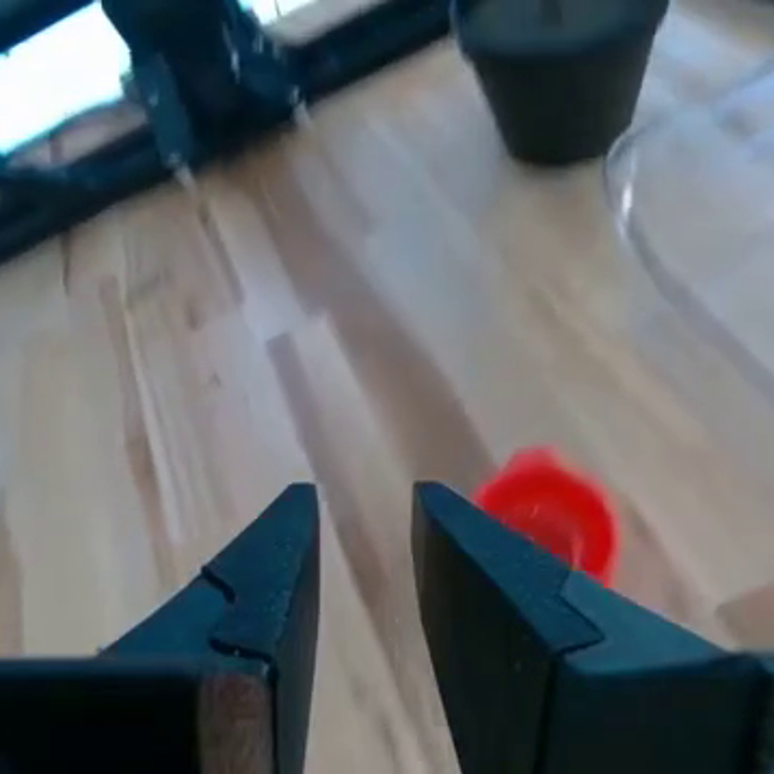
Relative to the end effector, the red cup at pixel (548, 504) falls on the right.
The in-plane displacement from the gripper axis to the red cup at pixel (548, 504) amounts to 9.8 centimeters to the right and 10.1 centimeters down.
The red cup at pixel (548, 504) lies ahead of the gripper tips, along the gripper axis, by 17.8 centimeters.
